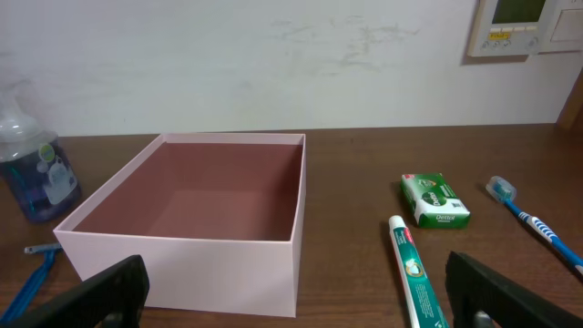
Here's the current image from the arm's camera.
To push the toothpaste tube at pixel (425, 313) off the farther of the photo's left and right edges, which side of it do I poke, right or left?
Right.
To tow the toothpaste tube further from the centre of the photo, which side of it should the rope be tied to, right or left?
Right.
